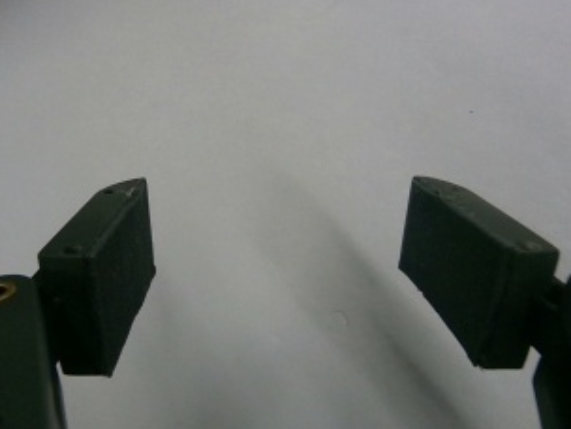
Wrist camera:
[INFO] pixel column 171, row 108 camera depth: 18 centimetres
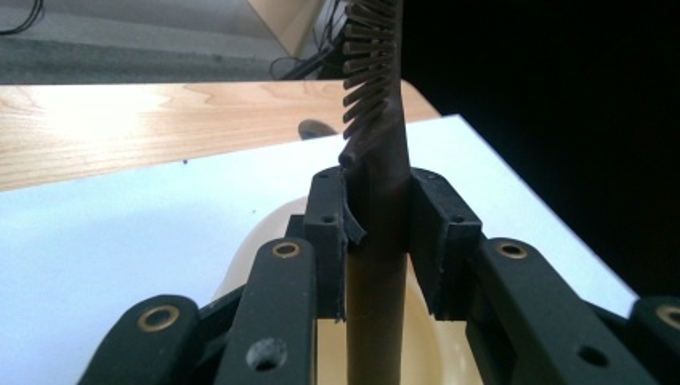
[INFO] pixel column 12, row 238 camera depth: 16 centimetres
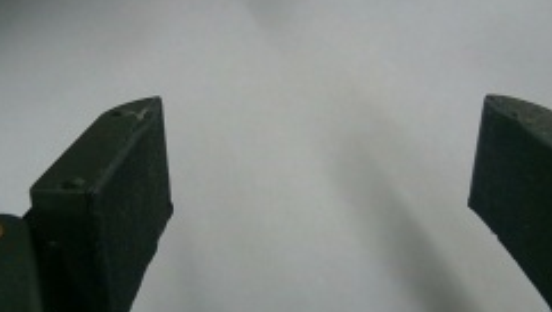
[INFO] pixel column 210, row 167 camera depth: 18 centimetres
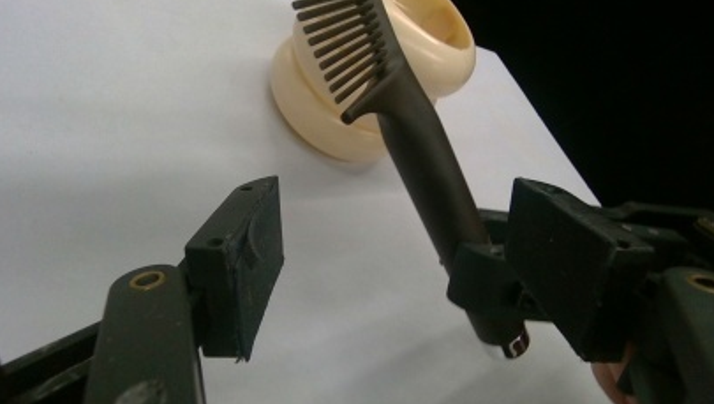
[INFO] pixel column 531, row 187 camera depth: 9 centimetres
